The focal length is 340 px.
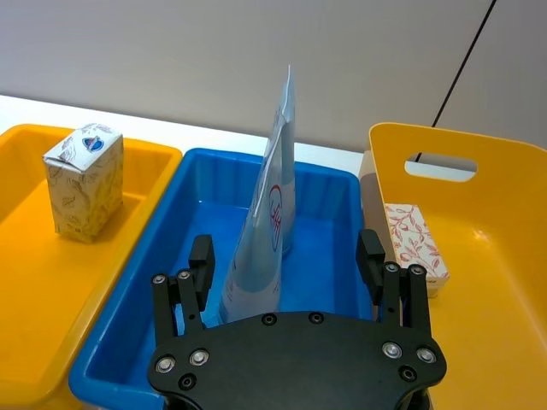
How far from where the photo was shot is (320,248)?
0.36 meters

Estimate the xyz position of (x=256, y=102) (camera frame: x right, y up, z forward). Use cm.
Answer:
(-2.6, 14.8, 48.7)

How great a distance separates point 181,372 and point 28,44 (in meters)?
0.54

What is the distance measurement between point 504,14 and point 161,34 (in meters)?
0.41

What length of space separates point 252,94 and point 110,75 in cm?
20.5

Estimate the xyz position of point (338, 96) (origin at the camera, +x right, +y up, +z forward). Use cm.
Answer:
(9.0, 15.1, 47.0)

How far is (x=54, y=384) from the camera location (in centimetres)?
17.7

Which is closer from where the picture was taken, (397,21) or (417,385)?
(417,385)

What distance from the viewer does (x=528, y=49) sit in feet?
1.33

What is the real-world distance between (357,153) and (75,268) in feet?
1.29

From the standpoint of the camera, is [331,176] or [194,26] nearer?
[331,176]

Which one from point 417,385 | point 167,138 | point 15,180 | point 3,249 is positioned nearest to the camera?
point 417,385

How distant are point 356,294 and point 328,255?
0.10m

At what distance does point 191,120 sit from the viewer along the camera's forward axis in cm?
51.6

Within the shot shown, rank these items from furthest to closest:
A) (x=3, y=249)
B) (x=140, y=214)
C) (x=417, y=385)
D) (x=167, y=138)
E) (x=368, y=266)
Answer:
(x=167, y=138) → (x=3, y=249) → (x=140, y=214) → (x=368, y=266) → (x=417, y=385)

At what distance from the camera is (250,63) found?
1.473 ft

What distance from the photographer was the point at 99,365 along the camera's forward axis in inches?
7.73

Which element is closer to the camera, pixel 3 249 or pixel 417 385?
pixel 417 385

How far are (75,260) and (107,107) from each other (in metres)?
0.29

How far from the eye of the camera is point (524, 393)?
0.28 metres

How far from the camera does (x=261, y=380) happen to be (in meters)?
0.10

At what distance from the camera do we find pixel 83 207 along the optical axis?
0.29 m

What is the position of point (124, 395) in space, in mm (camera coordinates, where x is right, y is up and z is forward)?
(-81, -103, 179)
